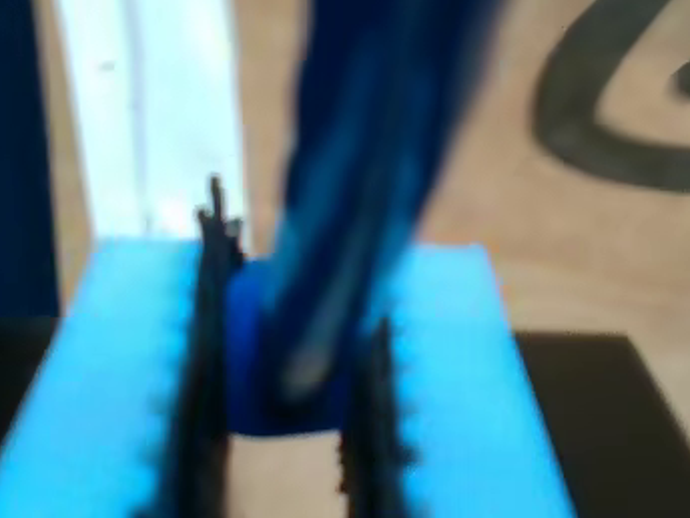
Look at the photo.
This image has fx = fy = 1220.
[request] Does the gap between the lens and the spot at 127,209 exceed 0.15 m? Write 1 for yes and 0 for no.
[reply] 1
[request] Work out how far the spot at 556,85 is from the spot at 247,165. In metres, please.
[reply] 0.076 m
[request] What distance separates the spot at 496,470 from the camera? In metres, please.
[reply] 0.077 m
